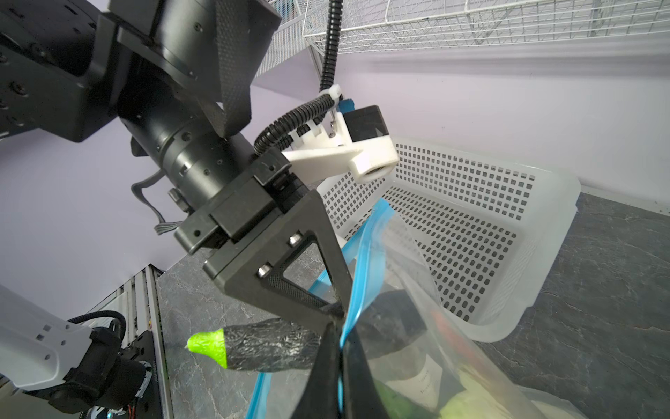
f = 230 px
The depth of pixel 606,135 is 0.365 metres.
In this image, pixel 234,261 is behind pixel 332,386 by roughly 0.051 metres.
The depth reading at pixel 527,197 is 0.358 metres.
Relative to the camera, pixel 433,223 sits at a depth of 0.443 metres.
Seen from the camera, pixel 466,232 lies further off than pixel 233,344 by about 0.276 metres.
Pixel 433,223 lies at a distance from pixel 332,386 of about 0.422 metres.
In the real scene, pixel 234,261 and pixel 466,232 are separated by 0.403 metres, point to point.
